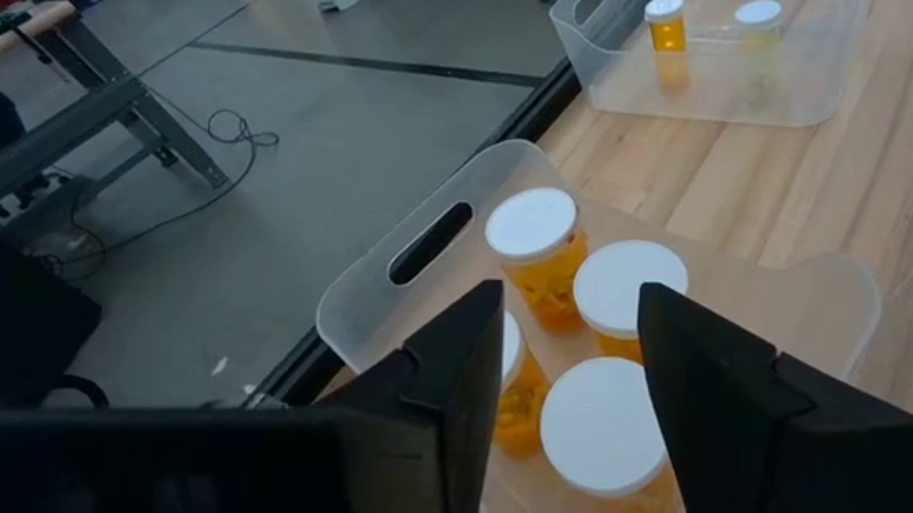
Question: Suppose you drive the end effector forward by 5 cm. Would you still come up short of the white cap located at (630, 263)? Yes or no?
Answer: Yes

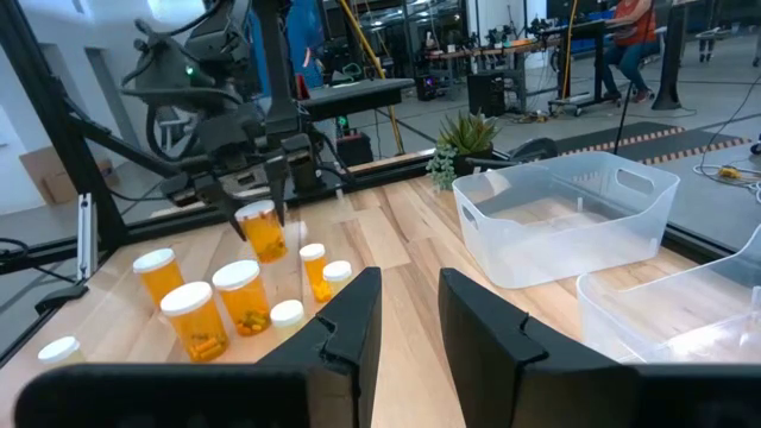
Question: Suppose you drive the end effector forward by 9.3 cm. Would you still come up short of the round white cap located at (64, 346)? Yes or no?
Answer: Yes

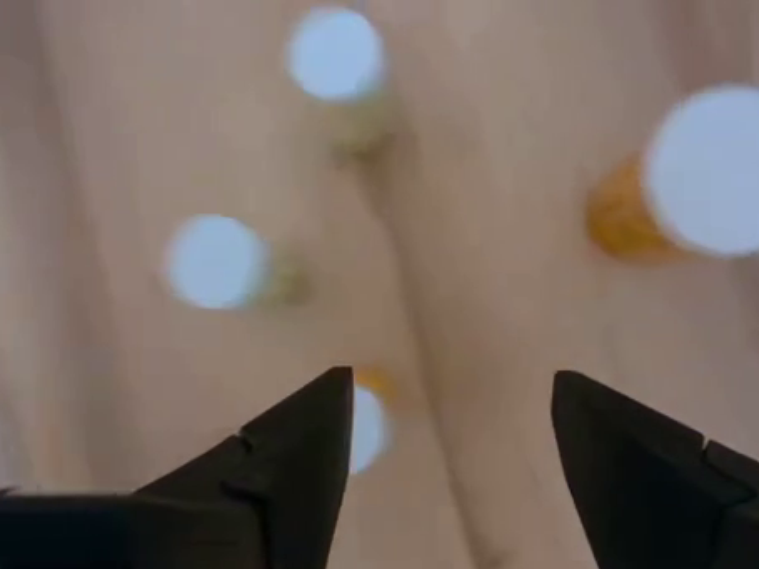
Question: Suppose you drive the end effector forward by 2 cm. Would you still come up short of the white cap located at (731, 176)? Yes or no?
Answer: Yes

